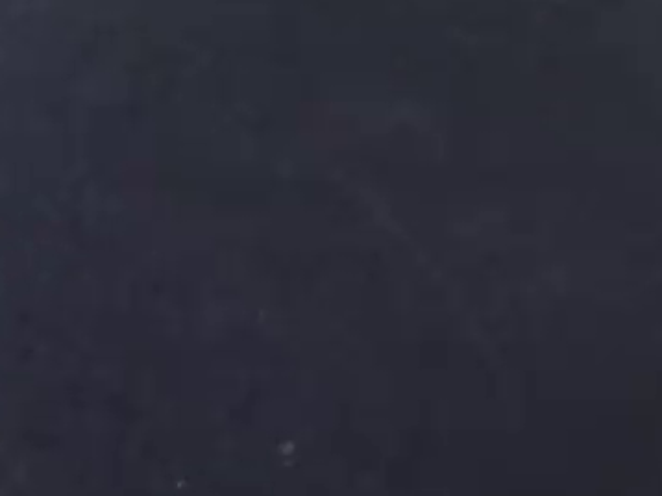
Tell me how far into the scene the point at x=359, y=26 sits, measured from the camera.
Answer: ~0.402 metres
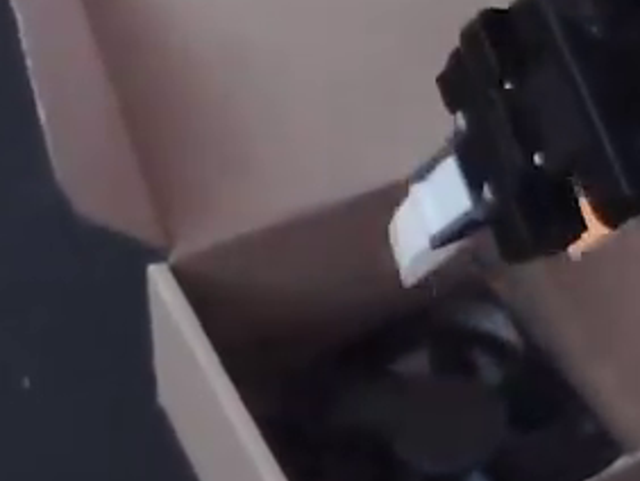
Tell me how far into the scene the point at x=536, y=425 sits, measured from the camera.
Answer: ~0.458 metres
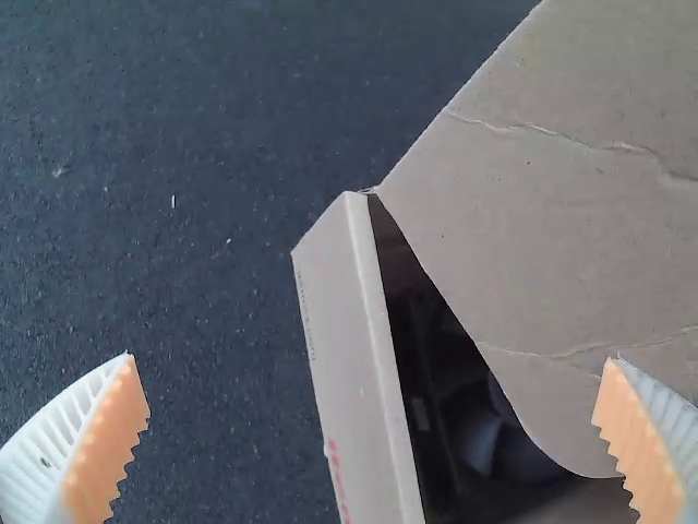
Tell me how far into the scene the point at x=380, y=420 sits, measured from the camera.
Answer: ~0.154 metres
